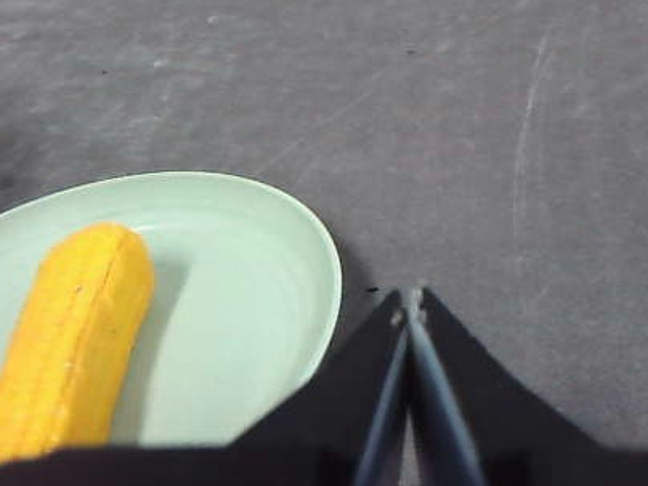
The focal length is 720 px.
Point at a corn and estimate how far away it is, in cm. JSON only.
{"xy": [53, 395], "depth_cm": 23.3}
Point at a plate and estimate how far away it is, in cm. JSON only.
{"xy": [246, 302], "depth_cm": 31.1}
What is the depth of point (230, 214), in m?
0.348
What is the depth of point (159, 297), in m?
0.319
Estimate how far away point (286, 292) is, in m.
0.311
